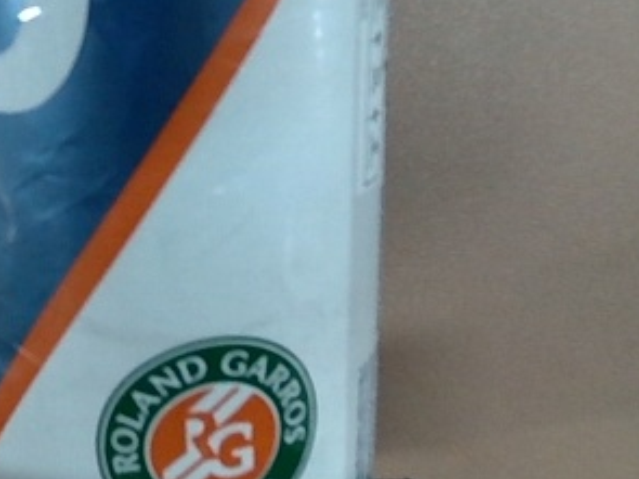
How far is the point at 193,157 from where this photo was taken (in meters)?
0.09

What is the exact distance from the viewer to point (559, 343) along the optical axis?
19.3cm

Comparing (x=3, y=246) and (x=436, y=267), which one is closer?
(x=3, y=246)

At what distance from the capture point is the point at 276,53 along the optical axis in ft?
0.31

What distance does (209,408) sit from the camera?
0.11 meters

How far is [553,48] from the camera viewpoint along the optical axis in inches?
6.64

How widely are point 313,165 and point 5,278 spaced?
4.0cm

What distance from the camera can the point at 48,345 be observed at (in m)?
0.10

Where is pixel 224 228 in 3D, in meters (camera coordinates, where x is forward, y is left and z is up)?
(0.098, 0.011, 0.001)

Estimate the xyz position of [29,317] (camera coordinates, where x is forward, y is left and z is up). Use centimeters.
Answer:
(9.9, 3.5, -1.0)

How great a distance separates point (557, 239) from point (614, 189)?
0.049 feet

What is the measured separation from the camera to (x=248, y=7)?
0.09 meters

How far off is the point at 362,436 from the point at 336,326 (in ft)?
0.07

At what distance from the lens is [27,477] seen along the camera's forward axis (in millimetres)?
108

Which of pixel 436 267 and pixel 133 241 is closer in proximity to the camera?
pixel 133 241

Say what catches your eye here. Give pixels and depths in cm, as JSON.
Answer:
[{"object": "can", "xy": [133, 165], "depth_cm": 9.3}]

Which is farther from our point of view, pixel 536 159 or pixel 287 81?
pixel 536 159

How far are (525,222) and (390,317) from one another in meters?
0.03
